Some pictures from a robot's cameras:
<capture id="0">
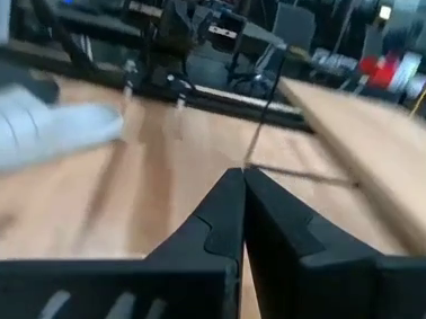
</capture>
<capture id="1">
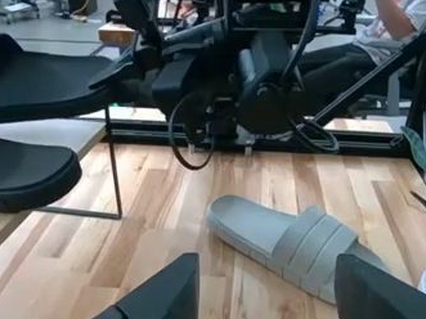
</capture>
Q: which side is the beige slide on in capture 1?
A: right
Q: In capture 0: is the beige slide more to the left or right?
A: left
